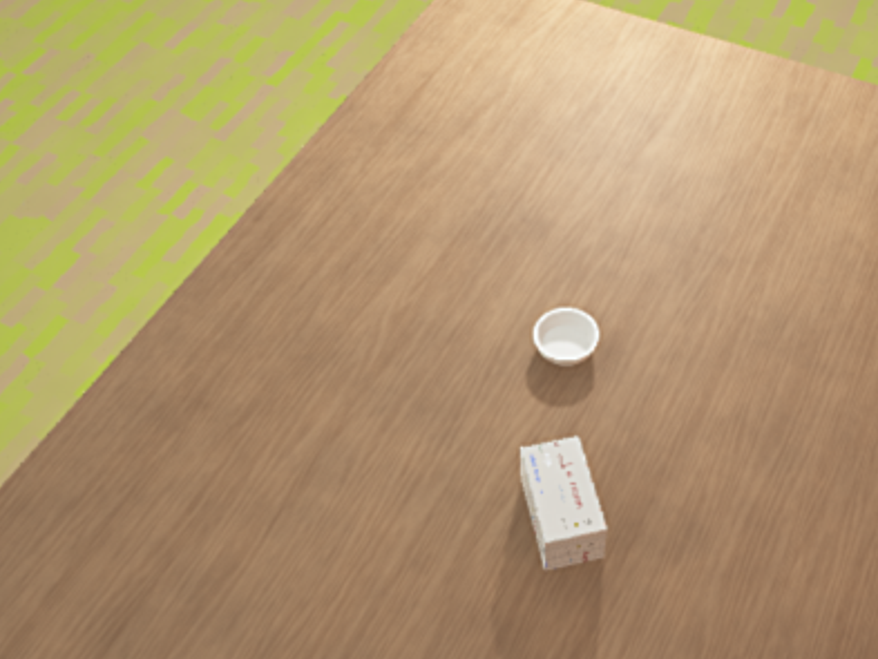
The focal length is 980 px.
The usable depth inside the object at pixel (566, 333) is 0.6 inches.
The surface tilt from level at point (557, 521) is 0 degrees.
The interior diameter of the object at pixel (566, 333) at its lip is 1.9 inches.
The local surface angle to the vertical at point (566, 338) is 89 degrees.
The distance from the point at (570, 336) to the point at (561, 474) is 6.3 inches.
